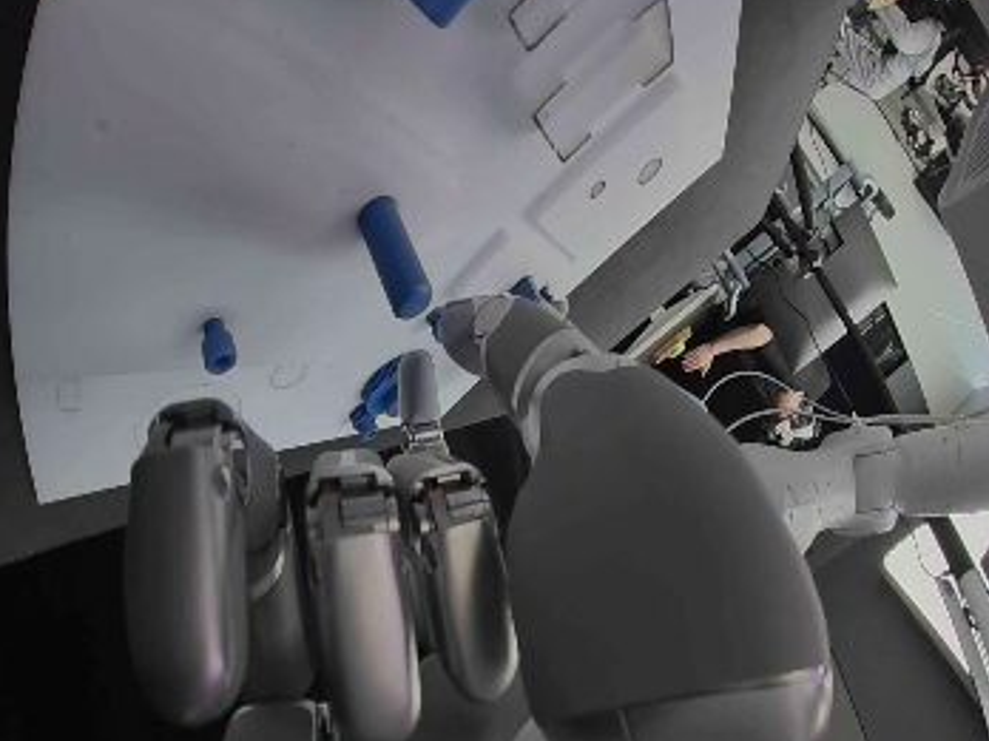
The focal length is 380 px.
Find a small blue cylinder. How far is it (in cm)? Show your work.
Pixel: (402, 273)
Opposite edges: (373, 203), (418, 313)
Size in pixels = √((418 - 373)² + (313 - 203)²) = 119 px
Actual size ≈ 4.1 cm
Distance = focal length × actual size / size in pixels = 380 × 4.1 / 119 = 13.1 cm
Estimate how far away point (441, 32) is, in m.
0.101
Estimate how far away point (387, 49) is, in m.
0.096
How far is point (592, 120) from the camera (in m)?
0.156
